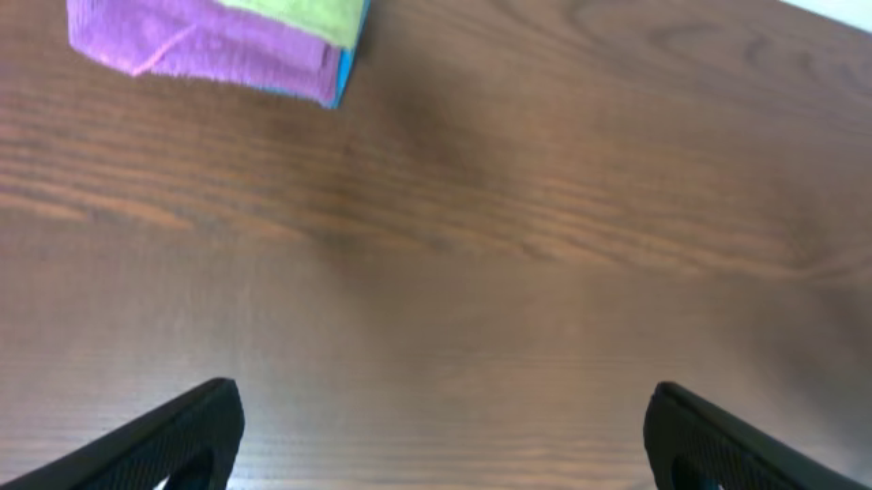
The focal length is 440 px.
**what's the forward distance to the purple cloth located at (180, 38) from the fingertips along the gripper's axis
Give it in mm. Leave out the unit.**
218

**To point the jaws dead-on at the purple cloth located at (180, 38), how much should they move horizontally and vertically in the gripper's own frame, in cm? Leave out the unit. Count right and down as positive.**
[-15, -7]

